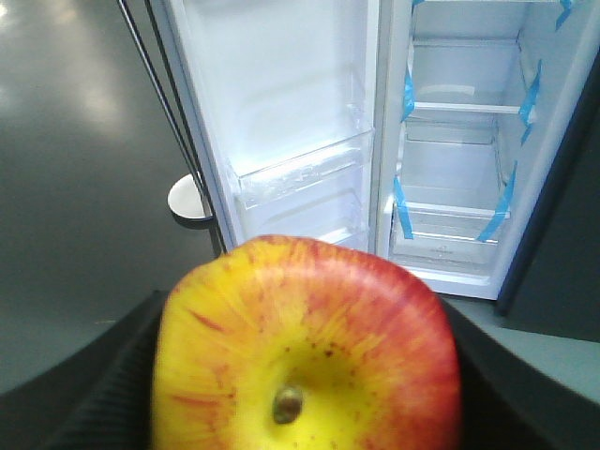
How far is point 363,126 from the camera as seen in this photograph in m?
0.889

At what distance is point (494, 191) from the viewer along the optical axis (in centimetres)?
133.8

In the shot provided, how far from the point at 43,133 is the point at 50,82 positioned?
0.541m

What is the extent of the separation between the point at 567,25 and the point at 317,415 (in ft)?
3.418

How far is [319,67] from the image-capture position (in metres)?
0.800

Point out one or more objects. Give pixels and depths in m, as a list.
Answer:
- apple (306,346): 0.088 m

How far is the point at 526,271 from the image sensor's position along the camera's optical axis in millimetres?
1169

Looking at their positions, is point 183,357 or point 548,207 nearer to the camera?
point 183,357

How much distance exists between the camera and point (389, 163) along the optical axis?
44.24 inches

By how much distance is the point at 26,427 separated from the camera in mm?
61

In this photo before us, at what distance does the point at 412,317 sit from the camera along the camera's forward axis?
3.53 inches

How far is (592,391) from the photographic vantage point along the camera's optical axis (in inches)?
47.58

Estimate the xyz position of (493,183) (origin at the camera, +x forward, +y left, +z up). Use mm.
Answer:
(1363, -574, 80)

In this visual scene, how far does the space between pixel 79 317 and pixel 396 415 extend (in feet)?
5.426

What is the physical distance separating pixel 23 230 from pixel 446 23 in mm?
1708

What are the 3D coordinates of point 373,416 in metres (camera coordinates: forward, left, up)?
(0.085, -0.014, -0.038)

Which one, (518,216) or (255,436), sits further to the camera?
(518,216)

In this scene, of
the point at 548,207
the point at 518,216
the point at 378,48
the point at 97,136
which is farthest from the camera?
the point at 97,136
